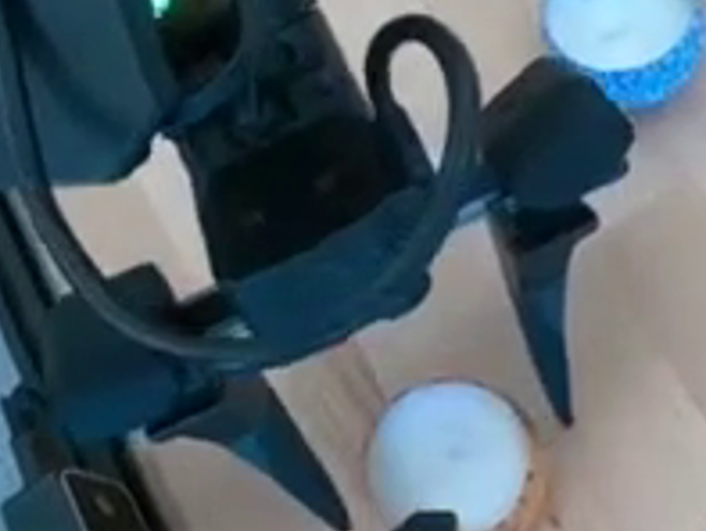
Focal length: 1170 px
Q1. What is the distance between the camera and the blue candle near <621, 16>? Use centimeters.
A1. 43.6 cm

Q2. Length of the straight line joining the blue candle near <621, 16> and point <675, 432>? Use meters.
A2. 0.156 m

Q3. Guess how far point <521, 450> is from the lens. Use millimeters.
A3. 384 mm

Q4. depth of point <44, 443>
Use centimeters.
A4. 43.6 cm

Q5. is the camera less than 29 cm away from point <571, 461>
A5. No

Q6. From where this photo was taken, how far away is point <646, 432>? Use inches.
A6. 16.0 in

